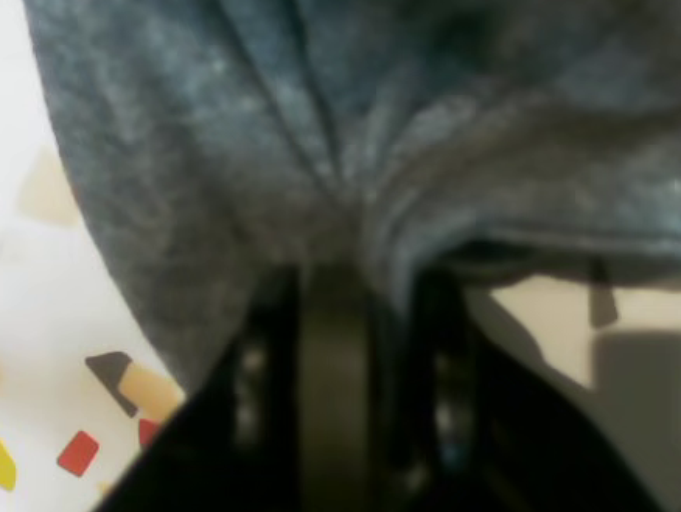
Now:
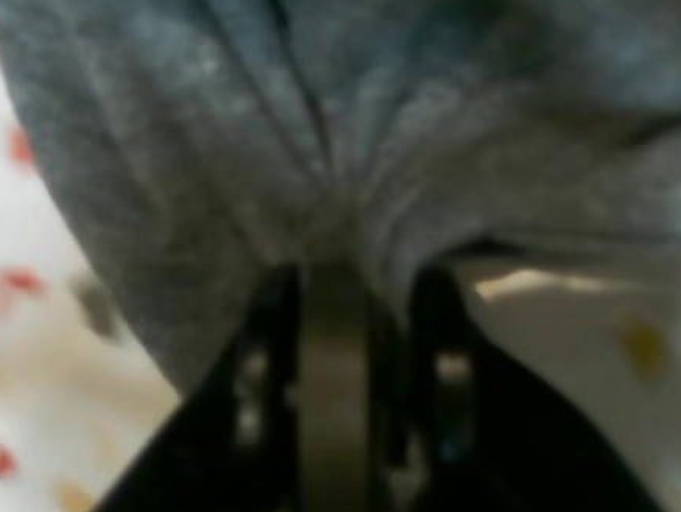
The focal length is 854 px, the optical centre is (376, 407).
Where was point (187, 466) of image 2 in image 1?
on the gripper
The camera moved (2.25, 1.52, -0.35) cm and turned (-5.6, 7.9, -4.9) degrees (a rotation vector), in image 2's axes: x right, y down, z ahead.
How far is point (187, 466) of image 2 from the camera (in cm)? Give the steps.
Match in image 1: it moves with the camera, so can't triangulate
Depth ≈ 8.3 cm
